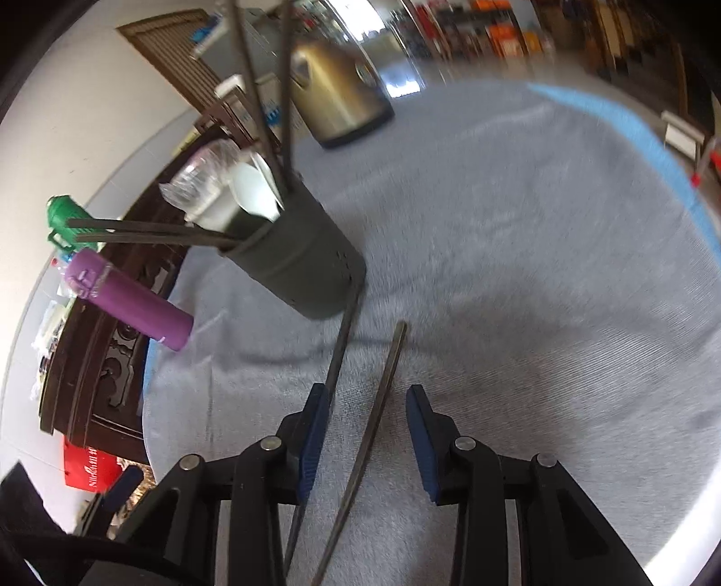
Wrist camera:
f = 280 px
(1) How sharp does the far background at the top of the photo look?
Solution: The far background looks soft and somewhat blurry.
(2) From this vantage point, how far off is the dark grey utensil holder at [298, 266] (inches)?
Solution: 7.2 in
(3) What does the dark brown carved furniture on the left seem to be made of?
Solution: Dark wood
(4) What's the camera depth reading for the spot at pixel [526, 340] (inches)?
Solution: 5.9 in
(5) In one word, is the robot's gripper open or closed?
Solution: Open
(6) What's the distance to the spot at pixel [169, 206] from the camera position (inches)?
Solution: 21.0 in
